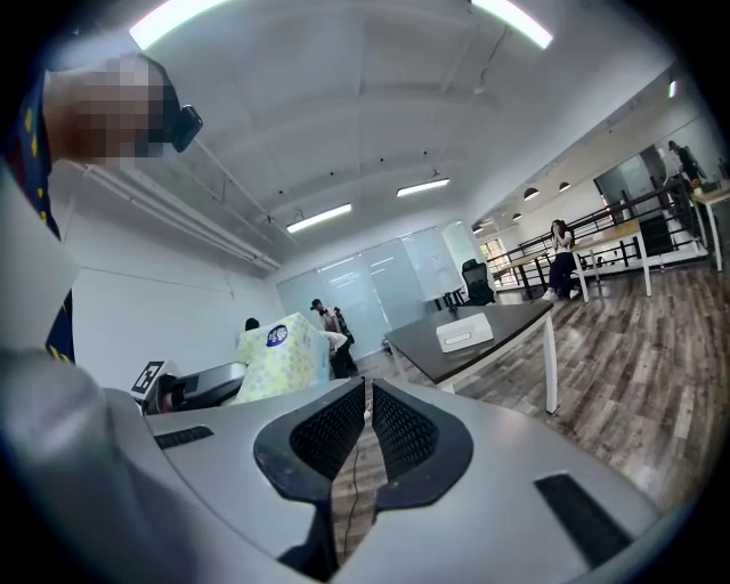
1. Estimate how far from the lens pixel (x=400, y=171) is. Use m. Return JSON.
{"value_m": 3.152}
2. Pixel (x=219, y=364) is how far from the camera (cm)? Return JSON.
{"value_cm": 169.7}
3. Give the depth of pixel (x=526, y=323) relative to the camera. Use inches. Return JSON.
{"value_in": 24.0}
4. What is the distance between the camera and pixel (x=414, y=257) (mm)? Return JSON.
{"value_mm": 4020}
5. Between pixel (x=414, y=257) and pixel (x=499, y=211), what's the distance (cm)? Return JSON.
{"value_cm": 378.7}
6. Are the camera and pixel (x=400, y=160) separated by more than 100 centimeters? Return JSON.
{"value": true}
